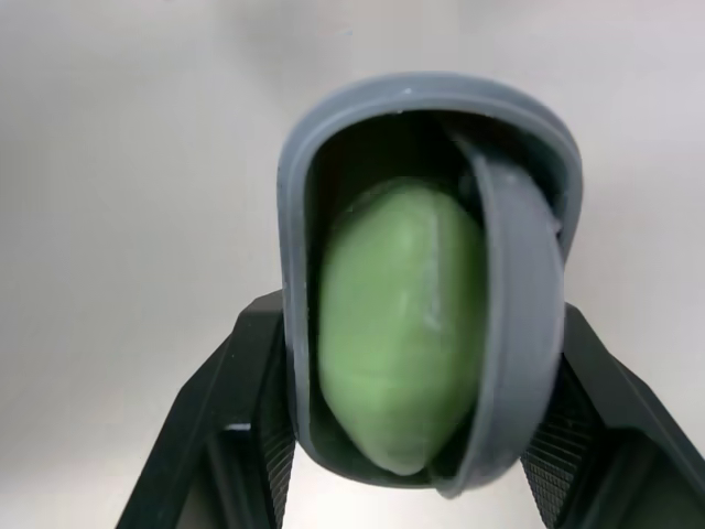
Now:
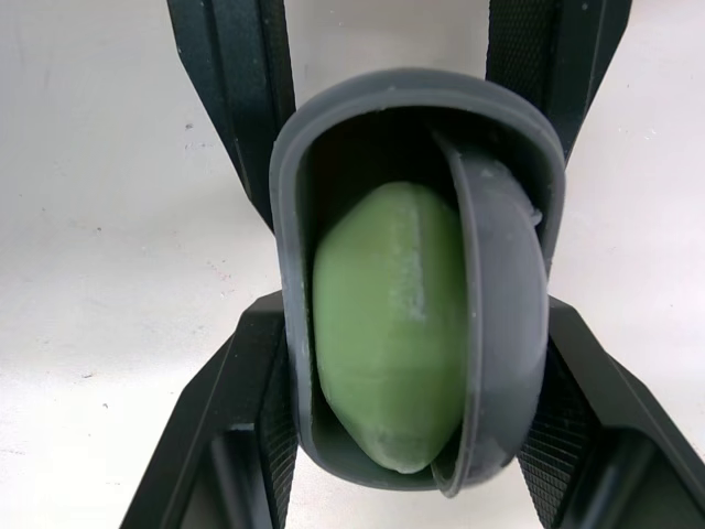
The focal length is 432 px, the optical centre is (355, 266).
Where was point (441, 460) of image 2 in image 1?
on the gripper
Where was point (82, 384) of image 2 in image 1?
hidden
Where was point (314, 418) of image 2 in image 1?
on the gripper
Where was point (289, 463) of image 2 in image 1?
on the gripper
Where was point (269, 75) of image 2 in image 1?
moved
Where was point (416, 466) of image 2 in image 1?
on the gripper
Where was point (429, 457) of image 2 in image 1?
on the gripper
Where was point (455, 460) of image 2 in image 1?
on the gripper
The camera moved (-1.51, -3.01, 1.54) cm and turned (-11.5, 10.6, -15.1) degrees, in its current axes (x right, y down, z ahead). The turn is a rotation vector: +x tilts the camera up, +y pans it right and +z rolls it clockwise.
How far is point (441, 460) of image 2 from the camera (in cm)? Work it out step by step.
Same point in image 1: it moves with the camera, so can't triangulate
Depth by eye: about 6.6 cm
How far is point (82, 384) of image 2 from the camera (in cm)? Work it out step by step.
Same point in image 1: hidden, so can't triangulate
Depth by eye: about 14.3 cm
